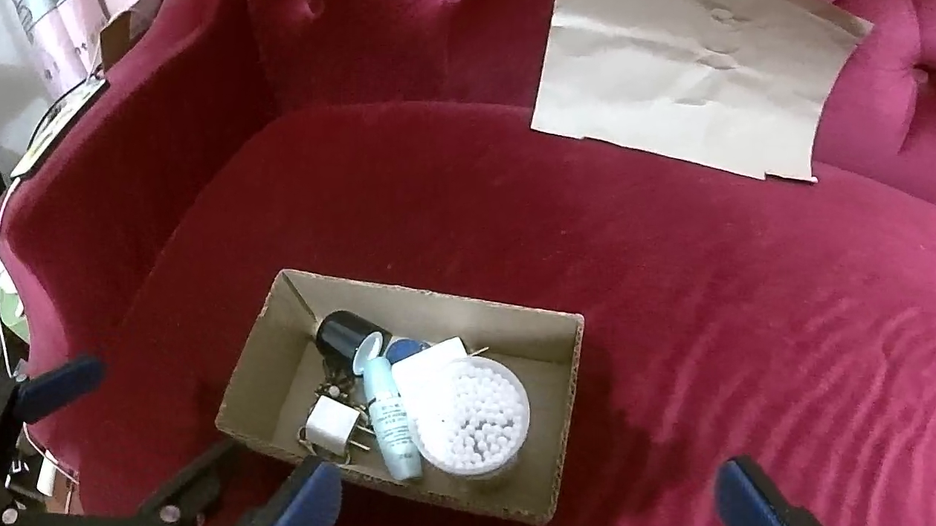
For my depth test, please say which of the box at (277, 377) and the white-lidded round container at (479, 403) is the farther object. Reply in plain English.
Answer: The box, I'd say.
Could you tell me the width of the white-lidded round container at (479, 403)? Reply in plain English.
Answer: About 0.055 m.
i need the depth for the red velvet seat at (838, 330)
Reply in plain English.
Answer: 0.329 m, roughly.
